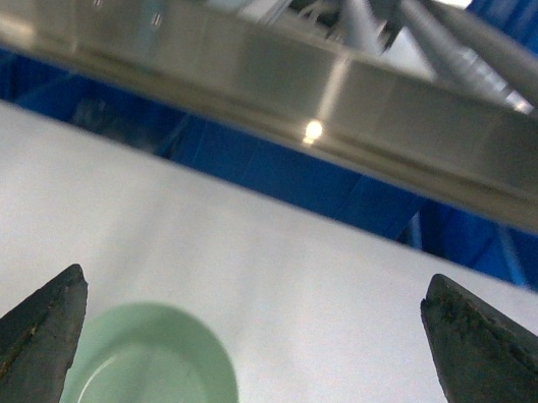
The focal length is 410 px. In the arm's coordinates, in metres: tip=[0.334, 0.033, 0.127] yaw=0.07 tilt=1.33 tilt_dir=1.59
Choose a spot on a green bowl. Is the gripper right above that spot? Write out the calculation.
Green bowl: pixel (152, 373)
Going straight down, the gripper lands: below the picture
Gap right in the picture ≈ -0.016 m
Gap up in the picture ≈ 0.058 m
Picture right, in the arm's axes = (cos(yaw), sin(yaw)) = (cos(0.07), sin(0.07)) = (0.998, 0.070)
Picture up, in the arm's axes = (-sin(yaw), cos(yaw)) = (-0.070, 0.998)
Move = gap right × picture right + gap up × picture up = -0.016 × (0.998, 0.070) + 0.058 × (-0.070, 0.998) = (-0.020, 0.057) m
New position = tip + move = (0.334, 0.033) + (-0.020, 0.057) = (0.314, 0.090) m
Length of the move = √((-0.020)² + 0.057²) = 0.060 m
Lined up (within 0.02 m)? 0.060 ≥ 0.02, so no
